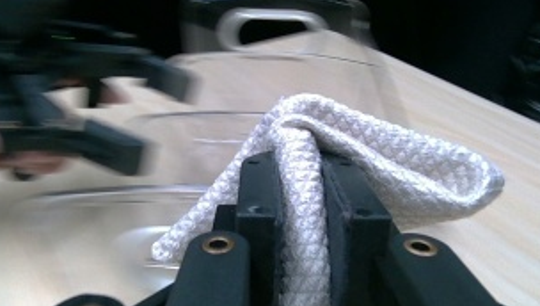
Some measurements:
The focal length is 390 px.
distance between the white cloth located at (370, 144) and the spot at pixel (22, 242) ... 28 centimeters
depth of the spot at pixel (505, 54) ... 147 centimeters
depth of the spot at pixel (507, 296) ... 26 centimeters
farther object (the spot at pixel (22, 242) | the white cloth located at (370, 144)) ... the spot at pixel (22, 242)
